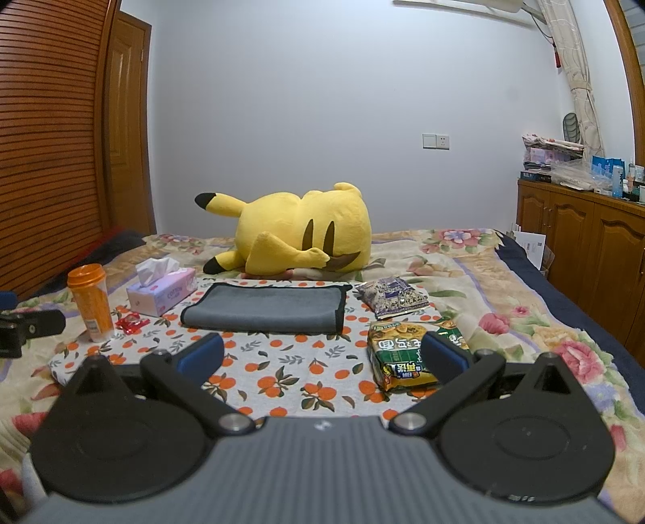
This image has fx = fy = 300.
The point at 538,120 or the green snack bag @ 407,356: which one is farther away from the camera? Answer in a sentence. Measured from the camera, the farther of the point at 538,120 and the green snack bag @ 407,356 is the point at 538,120.
Hey, which is nearer the camera, the point at 357,394 or the point at 488,140? Answer in a sentence. Of the point at 357,394 and the point at 488,140, the shallower in depth is the point at 357,394.
How distant is the point at 357,394 from the point at 488,140? A rough figure will do. Answer in a sentence. The distance from the point at 488,140 to the point at 357,394 is 1.9 m.
Compare the depth of the point at 131,281 and the point at 534,195. Which is farther? Answer in a sentence. Of the point at 131,281 and the point at 534,195, the more distant from the viewpoint is the point at 534,195.
What's the distance to the point at 371,54 from the camera position? A rough figure will do. Tell me briefly. The depth at the point at 371,54 is 1.5 m.
Estimate the camera's range to the point at 263,177. A rough figure will do. Answer in a sentence. The range from the camera to the point at 263,177 is 1.9 m.
Distance from the green snack bag @ 407,356 to the point at 131,281? A rough figure will do. Answer in a sentence. The direct distance between the point at 131,281 and the green snack bag @ 407,356 works out to 0.8 m.
